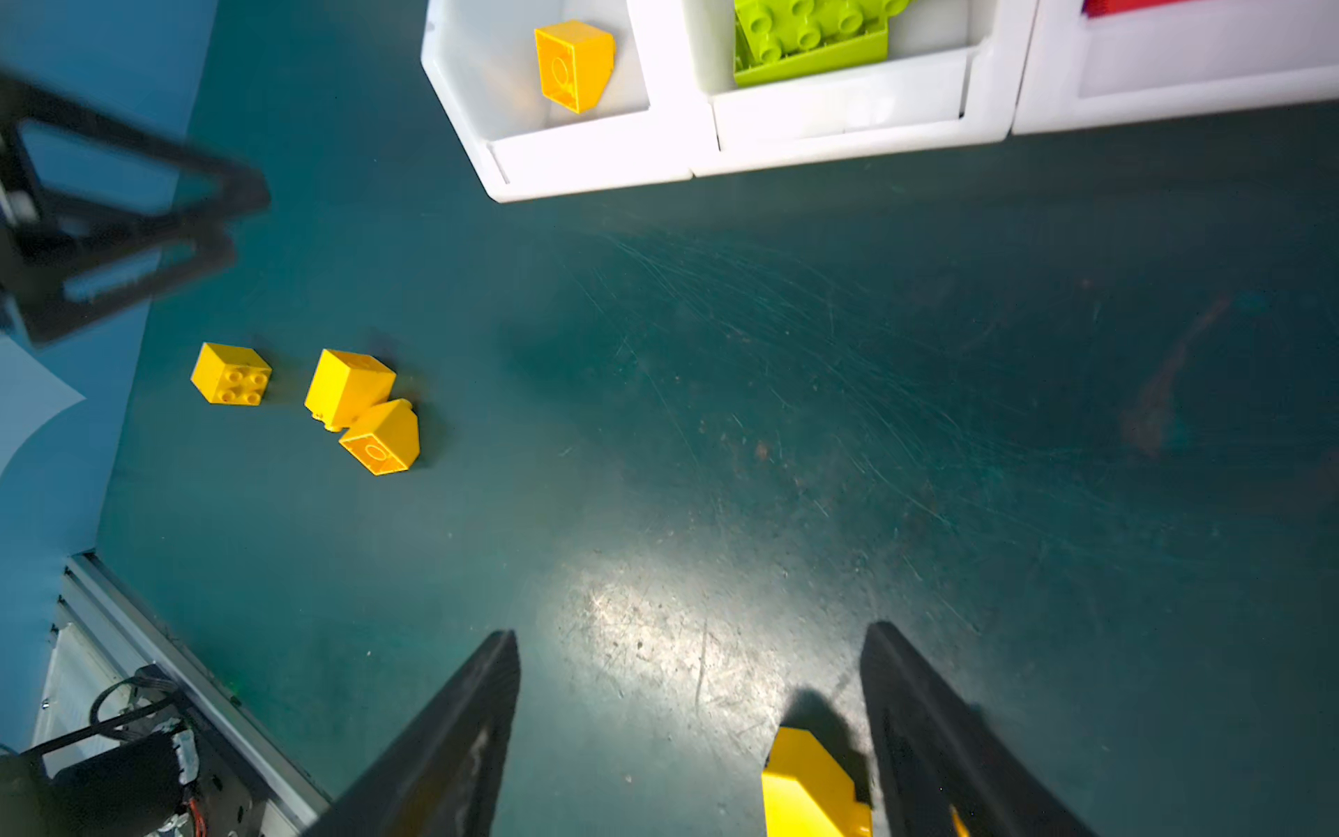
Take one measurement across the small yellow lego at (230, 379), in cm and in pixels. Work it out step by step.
Physical span ≈ 4.2 cm
Edges: (227, 403), (235, 347)
Apparent span = √((235 - 227)² + (403 - 347)²) = 57 px
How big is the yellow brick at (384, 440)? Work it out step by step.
Physical span ≈ 4.5 cm
Edges: (363, 464), (412, 411)
Apparent span = √((412 - 363)² + (464 - 411)²) = 72 px
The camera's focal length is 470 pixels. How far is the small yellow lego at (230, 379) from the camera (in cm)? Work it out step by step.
Depth = focal length · physical span / apparent span = 470 · 4.2 / 57 = 34.6 cm
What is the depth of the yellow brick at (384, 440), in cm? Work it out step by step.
Depth = focal length · physical span / apparent span = 470 · 4.5 / 72 = 29.4 cm
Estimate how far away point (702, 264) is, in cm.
23.8
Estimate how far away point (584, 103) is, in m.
0.264
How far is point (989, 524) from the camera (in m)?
0.180
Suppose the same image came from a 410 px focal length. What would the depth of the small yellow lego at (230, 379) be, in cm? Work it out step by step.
Depth = focal length · physical span / apparent span = 410 · 4.2 / 57 = 30.2 cm
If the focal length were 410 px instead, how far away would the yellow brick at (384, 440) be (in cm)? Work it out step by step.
Depth = focal length · physical span / apparent span = 410 · 4.5 / 72 = 25.6 cm
